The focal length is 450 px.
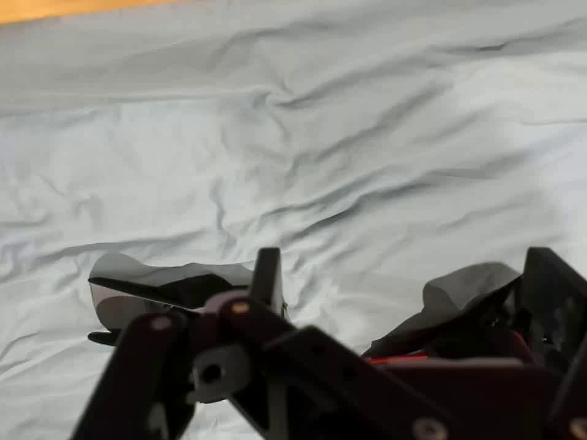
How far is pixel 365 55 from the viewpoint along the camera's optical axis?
0.409 m

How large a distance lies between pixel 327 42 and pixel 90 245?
0.380m

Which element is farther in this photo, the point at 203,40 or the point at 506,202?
the point at 506,202

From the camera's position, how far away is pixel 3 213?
22.07 inches

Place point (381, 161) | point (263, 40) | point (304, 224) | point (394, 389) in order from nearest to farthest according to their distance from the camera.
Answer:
1. point (394, 389)
2. point (263, 40)
3. point (381, 161)
4. point (304, 224)

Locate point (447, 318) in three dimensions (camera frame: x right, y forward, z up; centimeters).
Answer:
(20.1, 57.1, -12.8)

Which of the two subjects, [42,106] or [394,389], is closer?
[394,389]

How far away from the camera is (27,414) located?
0.806m

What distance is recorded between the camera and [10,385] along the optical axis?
76.1 centimetres

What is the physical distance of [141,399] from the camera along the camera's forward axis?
0.086 m

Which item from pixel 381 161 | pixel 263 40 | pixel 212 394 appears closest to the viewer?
pixel 212 394

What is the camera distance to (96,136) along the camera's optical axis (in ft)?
1.606

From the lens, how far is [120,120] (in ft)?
1.564

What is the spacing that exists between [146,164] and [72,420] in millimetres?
557

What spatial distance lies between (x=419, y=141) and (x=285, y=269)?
0.229 metres

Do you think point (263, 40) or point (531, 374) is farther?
point (263, 40)

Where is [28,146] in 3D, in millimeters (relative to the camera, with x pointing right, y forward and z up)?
(-286, 505, 79)

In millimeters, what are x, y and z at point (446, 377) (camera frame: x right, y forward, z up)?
(32, 91, -33)

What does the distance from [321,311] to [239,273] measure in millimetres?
121

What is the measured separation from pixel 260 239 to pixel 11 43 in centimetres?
31.2

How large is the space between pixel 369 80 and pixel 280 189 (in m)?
0.152

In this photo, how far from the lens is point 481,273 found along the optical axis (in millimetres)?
528

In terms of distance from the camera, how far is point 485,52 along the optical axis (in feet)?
1.285
